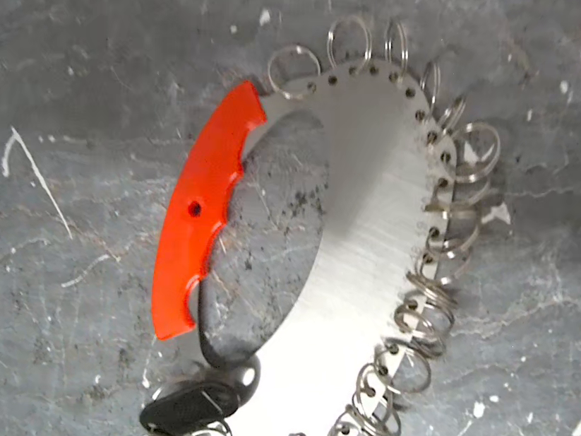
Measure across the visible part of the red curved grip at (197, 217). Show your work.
Actual size ~ 11.8 cm
Edges: (156, 337), (245, 81)
Size in the image = sqrt((245 - 156)**2 + (337 - 81)**2) = 271 px
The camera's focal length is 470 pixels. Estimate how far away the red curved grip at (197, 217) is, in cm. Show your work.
Depth = focal length * actual size / size in the image = 470 * 11.8 / 271 = 20.5 cm
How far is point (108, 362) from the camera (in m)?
0.235
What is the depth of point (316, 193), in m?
0.211
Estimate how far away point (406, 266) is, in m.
0.199
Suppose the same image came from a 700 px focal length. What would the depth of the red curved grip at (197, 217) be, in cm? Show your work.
Depth = focal length * actual size / size in the image = 700 * 11.8 / 271 = 30.5 cm
